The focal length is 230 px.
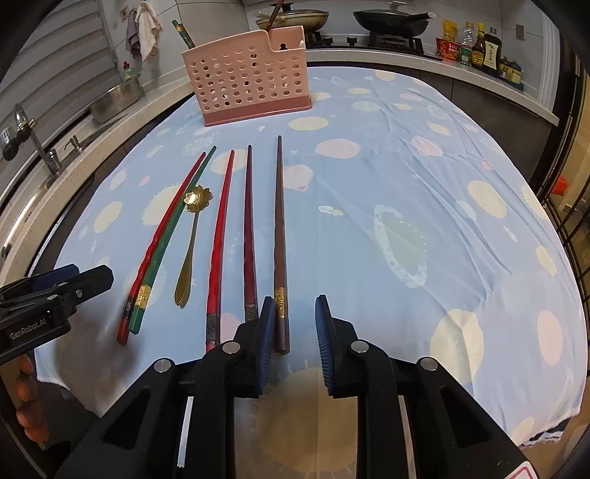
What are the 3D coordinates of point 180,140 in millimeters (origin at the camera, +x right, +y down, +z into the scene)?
(-189, -175, 308)

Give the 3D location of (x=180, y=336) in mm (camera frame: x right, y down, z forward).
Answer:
(-75, 58, 126)

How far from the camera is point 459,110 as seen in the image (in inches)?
11.94

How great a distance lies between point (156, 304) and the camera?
0.142m

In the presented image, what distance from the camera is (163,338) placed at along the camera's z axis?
12.6 cm

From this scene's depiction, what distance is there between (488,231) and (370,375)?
0.170 metres

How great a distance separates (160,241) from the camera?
178 millimetres

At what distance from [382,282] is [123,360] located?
19.0cm

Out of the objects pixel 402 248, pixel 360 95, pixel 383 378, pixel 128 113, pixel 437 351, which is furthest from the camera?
pixel 128 113

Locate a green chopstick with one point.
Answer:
(183, 33)

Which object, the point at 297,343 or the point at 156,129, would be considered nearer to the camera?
the point at 297,343

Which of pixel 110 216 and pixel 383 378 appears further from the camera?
pixel 110 216

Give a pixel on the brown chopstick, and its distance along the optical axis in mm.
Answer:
[280, 220], 172 mm

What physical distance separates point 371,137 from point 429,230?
14.2cm

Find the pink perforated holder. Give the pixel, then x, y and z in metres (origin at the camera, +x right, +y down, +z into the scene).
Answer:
(250, 81), at (-0.067, -0.245, 0.267)

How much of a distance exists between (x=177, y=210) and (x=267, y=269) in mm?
121

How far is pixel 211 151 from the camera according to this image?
0.845 ft

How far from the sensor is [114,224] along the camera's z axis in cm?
20.8

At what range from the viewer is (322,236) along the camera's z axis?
0.160m

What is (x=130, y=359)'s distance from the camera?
11.7 centimetres
